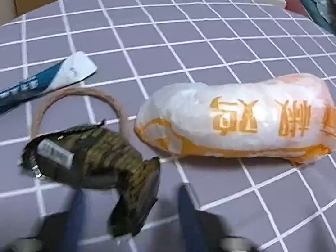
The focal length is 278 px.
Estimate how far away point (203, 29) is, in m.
0.245
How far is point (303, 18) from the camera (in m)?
0.299
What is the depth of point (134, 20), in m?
0.243
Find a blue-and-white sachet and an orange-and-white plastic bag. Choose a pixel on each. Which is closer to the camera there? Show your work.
Blue-and-white sachet: at (24, 95), depth ≈ 16.6 cm
Orange-and-white plastic bag: at (240, 120), depth ≈ 12.6 cm
Compare the depths: 12.6 < 16.6
Answer: orange-and-white plastic bag
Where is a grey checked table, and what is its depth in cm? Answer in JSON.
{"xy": [217, 39], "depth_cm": 23.8}
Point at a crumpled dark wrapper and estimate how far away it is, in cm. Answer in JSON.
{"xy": [91, 160], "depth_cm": 12.6}
